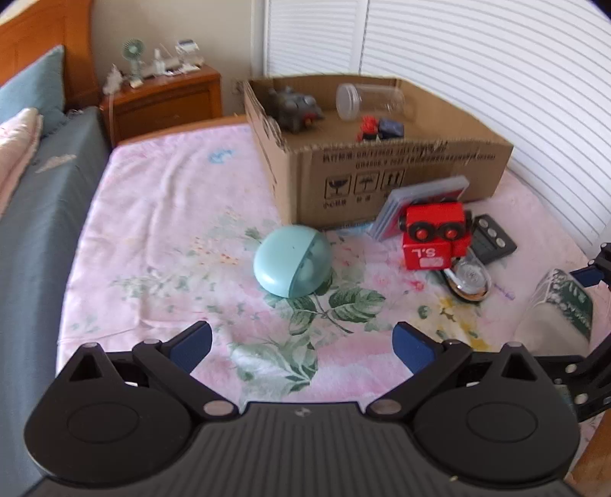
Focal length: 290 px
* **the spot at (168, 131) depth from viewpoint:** 14.4 inches.
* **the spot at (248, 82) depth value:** 12.3 inches.
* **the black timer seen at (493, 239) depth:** 9.0 inches.
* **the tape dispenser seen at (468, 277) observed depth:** 7.6 inches.
